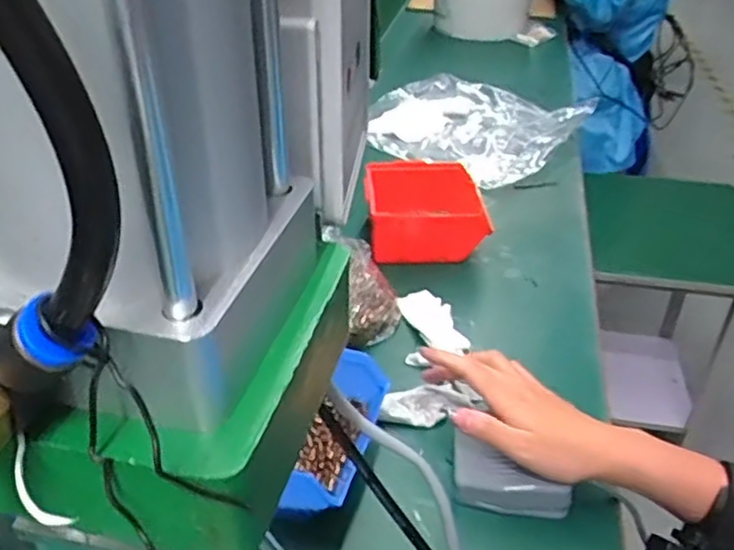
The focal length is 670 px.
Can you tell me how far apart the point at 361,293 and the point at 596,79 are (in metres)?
1.169

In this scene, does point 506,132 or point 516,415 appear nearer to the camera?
point 516,415

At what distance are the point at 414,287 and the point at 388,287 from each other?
47 millimetres

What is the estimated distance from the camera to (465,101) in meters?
1.067

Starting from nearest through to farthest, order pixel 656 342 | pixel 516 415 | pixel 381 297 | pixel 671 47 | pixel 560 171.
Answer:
pixel 516 415 → pixel 381 297 → pixel 560 171 → pixel 656 342 → pixel 671 47

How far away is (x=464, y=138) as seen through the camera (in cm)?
98.8

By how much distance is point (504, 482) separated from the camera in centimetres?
46.3

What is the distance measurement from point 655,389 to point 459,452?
1.160 m

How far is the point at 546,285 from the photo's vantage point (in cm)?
68.6

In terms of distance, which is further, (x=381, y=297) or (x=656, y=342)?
(x=656, y=342)

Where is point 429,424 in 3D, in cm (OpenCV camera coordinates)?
(5.0, 12.1, 53.8)

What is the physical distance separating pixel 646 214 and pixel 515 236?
689 mm

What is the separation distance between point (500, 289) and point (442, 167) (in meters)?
0.175

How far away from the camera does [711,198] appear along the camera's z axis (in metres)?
1.323

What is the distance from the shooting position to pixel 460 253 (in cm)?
71.1

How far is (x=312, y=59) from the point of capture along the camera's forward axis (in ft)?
0.602

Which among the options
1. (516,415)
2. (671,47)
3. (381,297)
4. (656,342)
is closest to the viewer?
(516,415)

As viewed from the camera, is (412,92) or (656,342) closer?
(412,92)

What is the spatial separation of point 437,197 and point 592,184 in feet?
2.206

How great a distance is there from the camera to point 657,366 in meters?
1.465

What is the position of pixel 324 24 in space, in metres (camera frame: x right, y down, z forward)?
(-0.011, -0.068, 0.181)

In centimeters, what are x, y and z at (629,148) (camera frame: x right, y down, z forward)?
(66.4, -32.0, 168.6)

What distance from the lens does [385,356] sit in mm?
623
